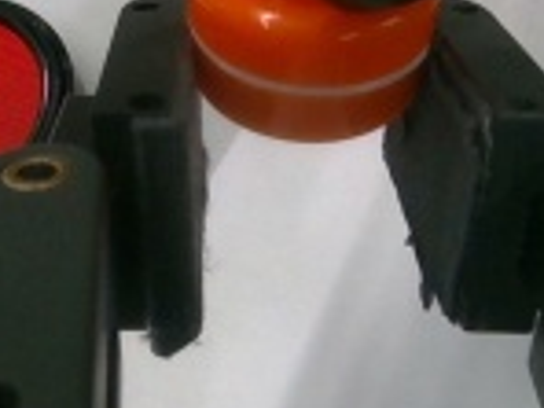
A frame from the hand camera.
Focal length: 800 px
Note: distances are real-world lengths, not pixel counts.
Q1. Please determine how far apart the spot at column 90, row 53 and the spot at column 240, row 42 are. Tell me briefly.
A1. It's about 12.3 centimetres.

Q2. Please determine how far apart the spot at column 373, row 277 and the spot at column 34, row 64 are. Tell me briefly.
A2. It's about 8.8 centimetres.

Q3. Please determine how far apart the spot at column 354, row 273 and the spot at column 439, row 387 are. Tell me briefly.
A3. It's about 2.6 centimetres.

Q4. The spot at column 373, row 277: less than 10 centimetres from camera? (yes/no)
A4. No.

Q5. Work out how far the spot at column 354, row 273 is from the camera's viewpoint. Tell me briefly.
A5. It's roughly 16.0 centimetres from the lens.

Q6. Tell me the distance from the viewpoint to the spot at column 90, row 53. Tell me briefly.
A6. 19.1 centimetres, roughly.

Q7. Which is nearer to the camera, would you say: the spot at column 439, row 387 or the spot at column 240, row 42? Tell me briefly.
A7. That's the spot at column 240, row 42.

